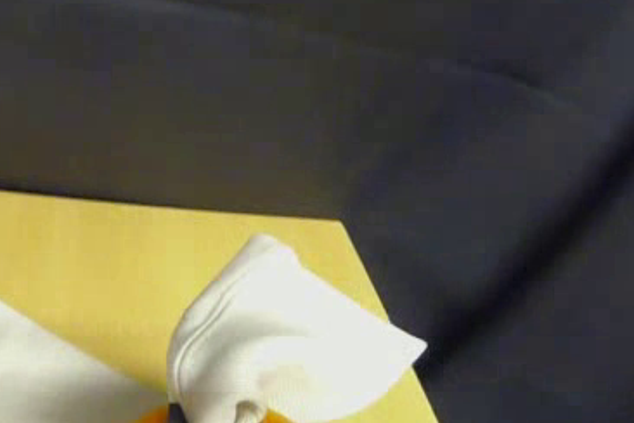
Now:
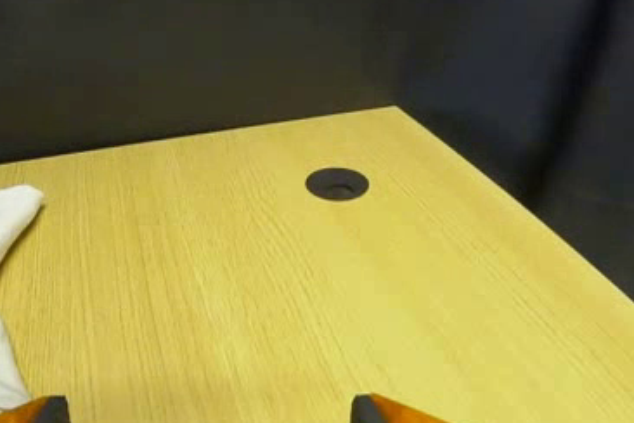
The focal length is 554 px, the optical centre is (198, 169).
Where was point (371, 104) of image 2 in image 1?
[313, 214]
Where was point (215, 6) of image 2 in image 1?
[153, 84]
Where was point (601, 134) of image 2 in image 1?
[547, 311]
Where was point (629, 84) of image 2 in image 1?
[600, 270]
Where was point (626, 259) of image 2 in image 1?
out of view
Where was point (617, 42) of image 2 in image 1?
[608, 223]
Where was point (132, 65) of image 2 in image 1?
[41, 125]
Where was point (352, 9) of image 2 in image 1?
[318, 120]
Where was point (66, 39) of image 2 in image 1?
out of view
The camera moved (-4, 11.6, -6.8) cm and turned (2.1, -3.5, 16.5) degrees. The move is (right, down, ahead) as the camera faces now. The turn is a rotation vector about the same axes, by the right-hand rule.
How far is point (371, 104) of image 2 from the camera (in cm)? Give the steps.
In image 1: (313, 214)
Lens distortion: too large to triangulate
Depth by eye ≈ 59.1 cm
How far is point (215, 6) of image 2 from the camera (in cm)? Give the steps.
In image 1: (153, 84)
Lens distortion: too large to triangulate
Depth by eye ≈ 46.7 cm
